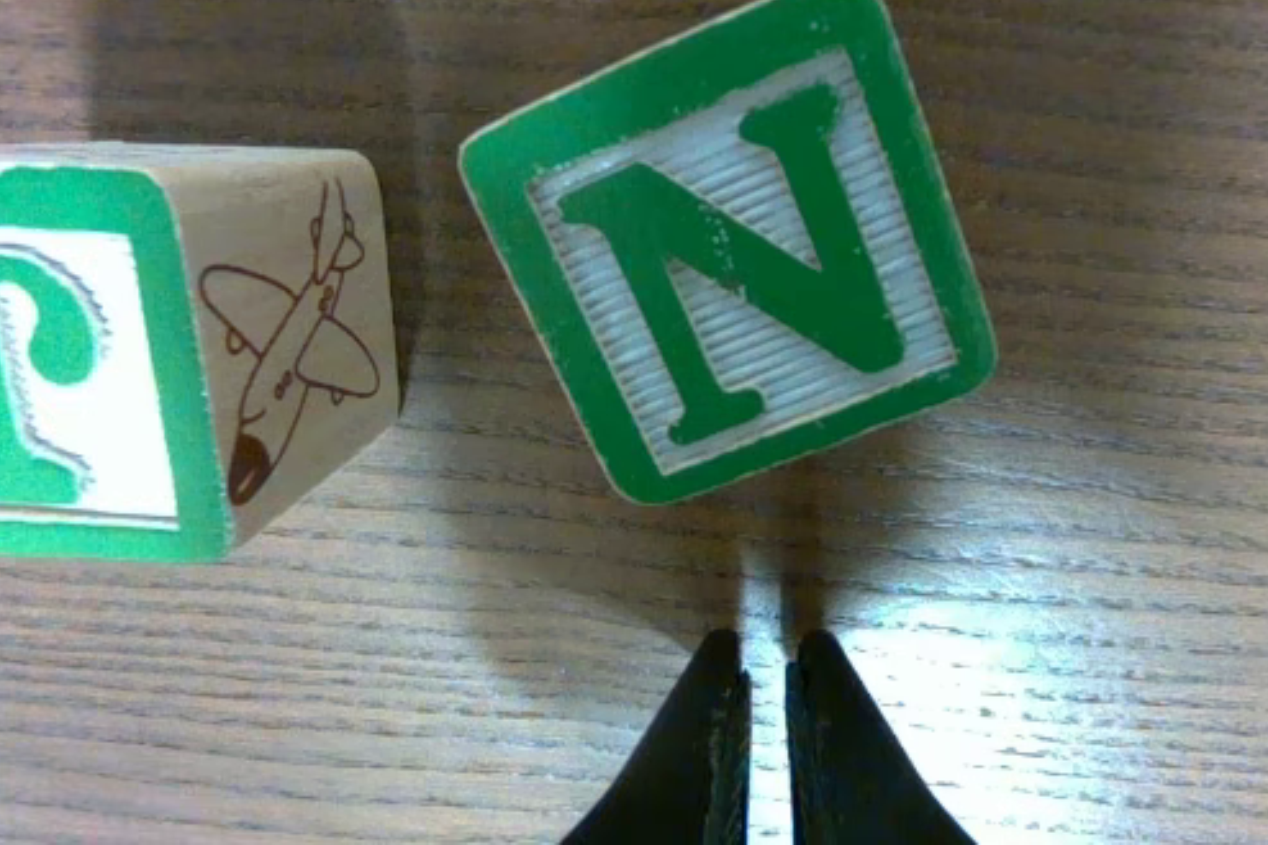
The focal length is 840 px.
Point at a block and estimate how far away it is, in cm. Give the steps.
Position in the image: (712, 193)
Opposite edges: (655, 48), (826, 447)
Span in the image = √((826 - 655)² + (447 - 48)²) = 434 px
Actual span ≈ 2.9 cm
Distance = focal length × actual span / span in the image = 840 × 2.9 / 434 = 5.6 cm
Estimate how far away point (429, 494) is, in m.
0.097
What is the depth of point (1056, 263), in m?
0.087
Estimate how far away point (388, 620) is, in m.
0.102
